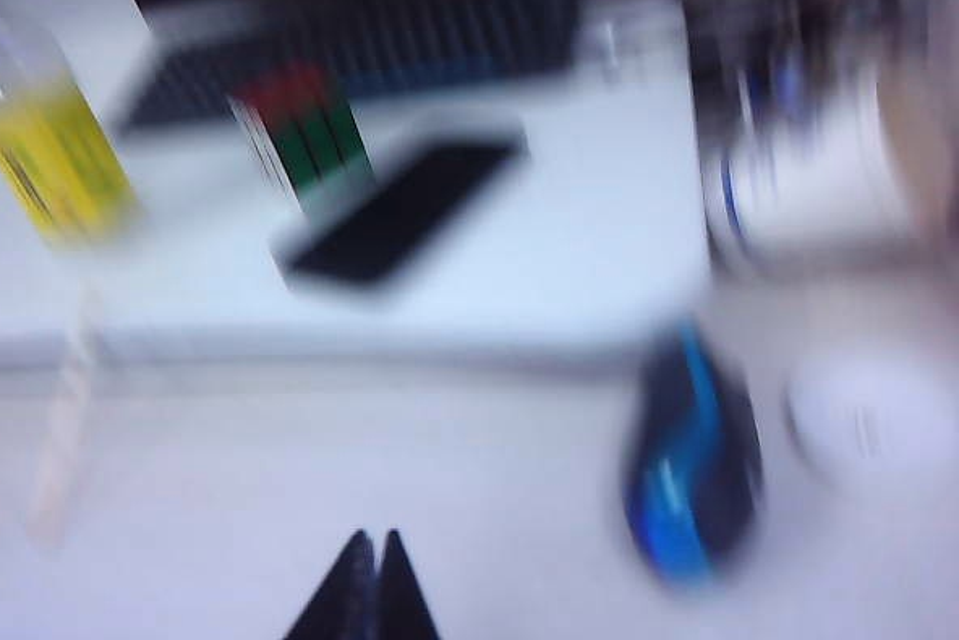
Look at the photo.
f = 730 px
Question: Ranked by vertical place in the image, with rank 1 nearest the top edge, which of the bottle at (39, 138) or the stick at (62, 433) has the lower-numbered rank?
Answer: the bottle

Question: If the stick at (62, 433) switched sides relative to the gripper, would it end up on the camera's left?
Answer: no

